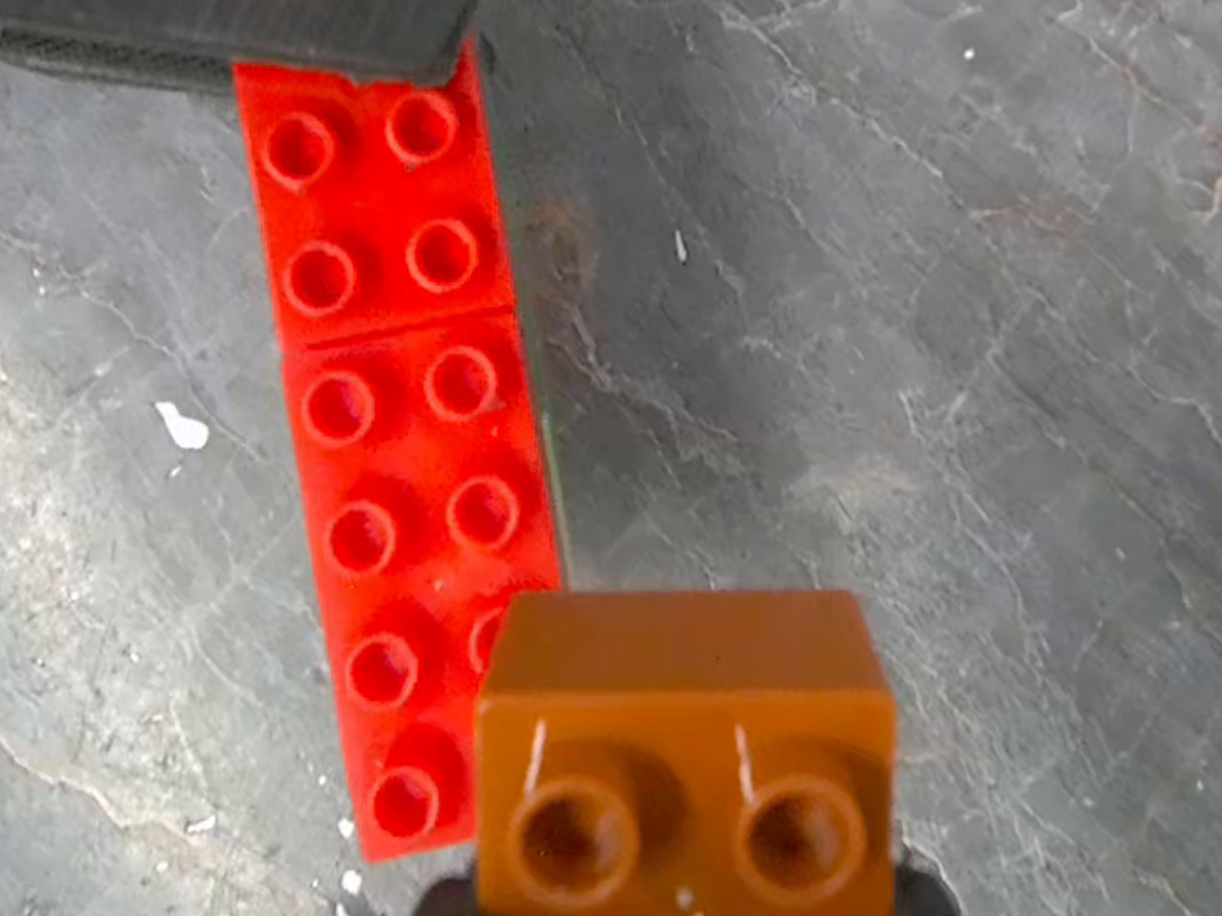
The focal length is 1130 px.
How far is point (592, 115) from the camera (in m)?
0.23
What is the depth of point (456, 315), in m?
0.15
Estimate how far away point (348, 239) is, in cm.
14.9
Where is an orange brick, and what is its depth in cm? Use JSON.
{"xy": [684, 723], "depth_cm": 8.4}
